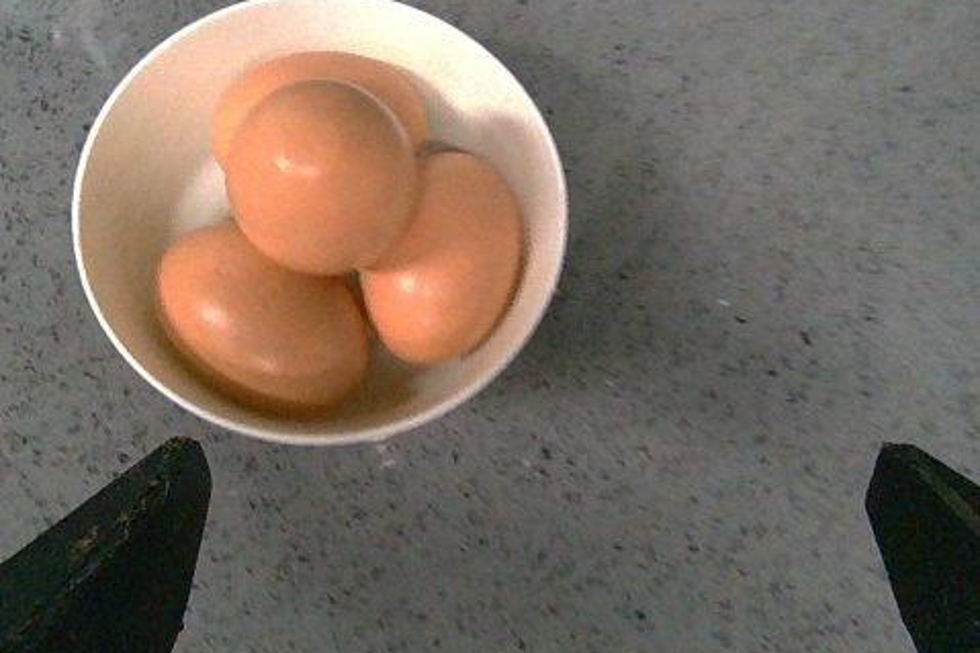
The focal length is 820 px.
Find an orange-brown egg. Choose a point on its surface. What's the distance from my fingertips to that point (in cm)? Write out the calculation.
Where the fingertips would meet: pixel (523, 465), depth: about 10.0 cm
Orange-brown egg: pixel (269, 332), depth: about 18.9 cm
Forward = object depth - fingertip depth = 18.9 - 10.0 = 8.9 cm
Right of the fingertips: about -5.2 cm
Down from the fingertips: about -1.1 cm
Total distance = sqrt(forward^2 + right^2 + down^2) = sqrt(8.9^2 + (-5.2)^2 + (-1.1)^2) = 10.4 cm
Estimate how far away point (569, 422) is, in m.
0.231
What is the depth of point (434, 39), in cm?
21.9
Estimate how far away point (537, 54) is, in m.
0.272
